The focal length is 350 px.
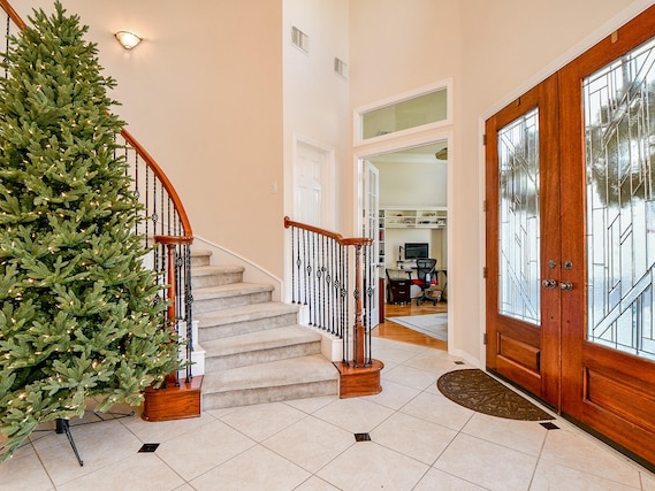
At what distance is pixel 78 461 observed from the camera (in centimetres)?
191

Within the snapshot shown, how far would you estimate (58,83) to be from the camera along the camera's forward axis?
6.55ft

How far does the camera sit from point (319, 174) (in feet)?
14.3

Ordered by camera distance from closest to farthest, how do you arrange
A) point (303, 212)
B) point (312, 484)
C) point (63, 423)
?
point (312, 484) → point (63, 423) → point (303, 212)

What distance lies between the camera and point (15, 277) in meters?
1.82

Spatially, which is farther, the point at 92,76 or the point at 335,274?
the point at 335,274

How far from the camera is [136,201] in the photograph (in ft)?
7.36

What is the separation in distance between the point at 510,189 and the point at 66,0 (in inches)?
213

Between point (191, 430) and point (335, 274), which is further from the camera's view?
point (335, 274)

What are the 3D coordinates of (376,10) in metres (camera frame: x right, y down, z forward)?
(0.63, -2.99, 4.38)

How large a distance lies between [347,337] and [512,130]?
2.27 metres

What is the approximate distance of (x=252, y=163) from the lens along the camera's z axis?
396 centimetres

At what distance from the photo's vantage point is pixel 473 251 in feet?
11.5

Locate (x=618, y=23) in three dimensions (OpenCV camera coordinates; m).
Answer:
(1.67, -1.28, 1.95)

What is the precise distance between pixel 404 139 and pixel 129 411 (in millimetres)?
3727

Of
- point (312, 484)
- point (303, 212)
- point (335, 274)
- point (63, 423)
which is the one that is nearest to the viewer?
point (312, 484)

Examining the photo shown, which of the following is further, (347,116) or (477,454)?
(347,116)

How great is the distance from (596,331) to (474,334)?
144cm

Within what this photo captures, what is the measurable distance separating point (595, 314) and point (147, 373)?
9.20ft

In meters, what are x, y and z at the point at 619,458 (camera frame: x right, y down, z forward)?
(1.64, 1.19, 1.90)

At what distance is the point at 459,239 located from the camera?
3712 millimetres

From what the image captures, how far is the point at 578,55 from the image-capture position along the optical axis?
2.23 meters

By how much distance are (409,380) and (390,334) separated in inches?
65.1
